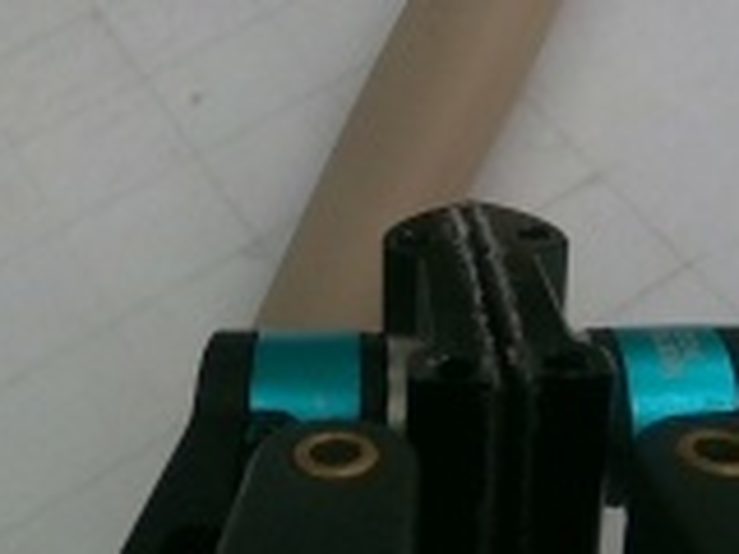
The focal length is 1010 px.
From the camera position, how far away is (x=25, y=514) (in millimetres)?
129

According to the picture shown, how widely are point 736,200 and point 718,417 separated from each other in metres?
0.080

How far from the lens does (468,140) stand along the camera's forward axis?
122 millimetres

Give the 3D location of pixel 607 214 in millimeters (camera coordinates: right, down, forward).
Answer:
(34, -9, 146)

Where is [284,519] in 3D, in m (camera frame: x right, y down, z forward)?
(-0.005, 0.015, 0.063)

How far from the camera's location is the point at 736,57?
0.523 feet

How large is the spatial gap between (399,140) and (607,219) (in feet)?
0.140

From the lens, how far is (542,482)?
75mm

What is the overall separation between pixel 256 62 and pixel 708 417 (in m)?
0.112

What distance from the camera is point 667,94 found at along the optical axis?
0.514 ft

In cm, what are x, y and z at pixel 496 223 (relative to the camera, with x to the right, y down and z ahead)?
(1.2, -0.5, 9.5)

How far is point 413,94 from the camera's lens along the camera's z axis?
12.2 centimetres

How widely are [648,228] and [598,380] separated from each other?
0.075 meters

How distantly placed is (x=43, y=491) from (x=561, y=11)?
11.0 cm

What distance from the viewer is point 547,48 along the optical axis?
0.536 feet

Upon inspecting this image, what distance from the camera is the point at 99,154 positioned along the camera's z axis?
15.9 cm

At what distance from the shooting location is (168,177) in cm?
15.5

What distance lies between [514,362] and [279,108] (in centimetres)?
9.5
